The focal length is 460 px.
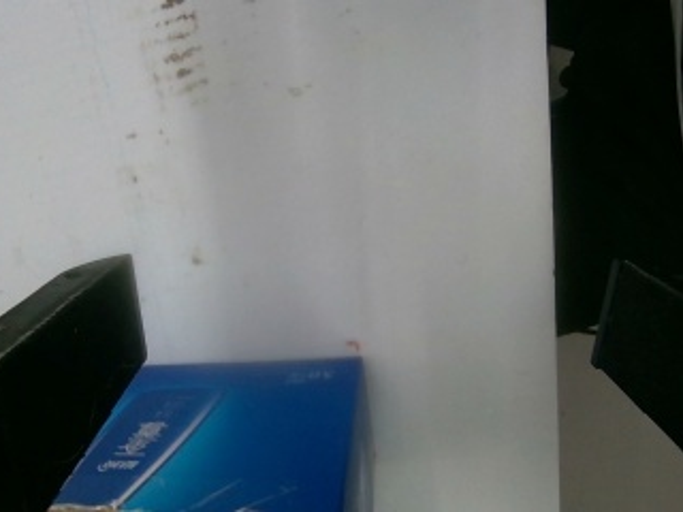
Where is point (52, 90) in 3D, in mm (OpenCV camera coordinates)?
(-214, -123, 329)

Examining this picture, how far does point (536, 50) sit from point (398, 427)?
0.28 meters

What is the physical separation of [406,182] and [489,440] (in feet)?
0.68

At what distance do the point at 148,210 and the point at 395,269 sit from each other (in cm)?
19.1

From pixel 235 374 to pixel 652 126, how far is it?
14.88 inches

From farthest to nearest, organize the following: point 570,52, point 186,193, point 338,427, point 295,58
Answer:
1. point 570,52
2. point 186,193
3. point 295,58
4. point 338,427

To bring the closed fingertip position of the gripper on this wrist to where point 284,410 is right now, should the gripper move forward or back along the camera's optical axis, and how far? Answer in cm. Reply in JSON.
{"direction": "forward", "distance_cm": 17.4}

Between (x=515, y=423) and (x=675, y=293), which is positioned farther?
(x=515, y=423)

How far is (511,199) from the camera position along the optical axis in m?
0.32

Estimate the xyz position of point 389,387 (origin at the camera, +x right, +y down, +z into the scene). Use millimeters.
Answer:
(36, 101, 357)

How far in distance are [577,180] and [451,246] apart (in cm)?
17.4

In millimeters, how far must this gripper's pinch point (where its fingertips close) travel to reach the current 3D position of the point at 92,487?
210

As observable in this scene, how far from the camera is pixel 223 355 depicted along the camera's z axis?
36.5cm

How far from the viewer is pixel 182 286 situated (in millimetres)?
355

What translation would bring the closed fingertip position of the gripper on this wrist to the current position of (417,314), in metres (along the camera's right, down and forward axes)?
(0.050, 0.036, 0.228)

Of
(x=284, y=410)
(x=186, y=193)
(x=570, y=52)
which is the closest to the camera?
(x=284, y=410)

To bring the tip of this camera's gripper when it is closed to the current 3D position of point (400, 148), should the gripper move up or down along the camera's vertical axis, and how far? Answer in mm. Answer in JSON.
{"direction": "up", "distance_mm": 80}

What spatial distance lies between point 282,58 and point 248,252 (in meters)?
0.14

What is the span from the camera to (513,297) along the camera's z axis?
0.33 metres

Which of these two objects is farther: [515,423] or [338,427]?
[515,423]

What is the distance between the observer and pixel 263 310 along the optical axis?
1.156 ft

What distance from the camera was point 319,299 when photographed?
0.35 m

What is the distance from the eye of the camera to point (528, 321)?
0.33m

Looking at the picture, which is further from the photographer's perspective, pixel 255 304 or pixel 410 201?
pixel 255 304

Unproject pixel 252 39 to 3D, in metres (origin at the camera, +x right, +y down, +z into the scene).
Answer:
(-0.060, -0.146, 0.308)

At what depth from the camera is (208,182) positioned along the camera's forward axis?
334 millimetres

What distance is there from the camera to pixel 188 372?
355mm
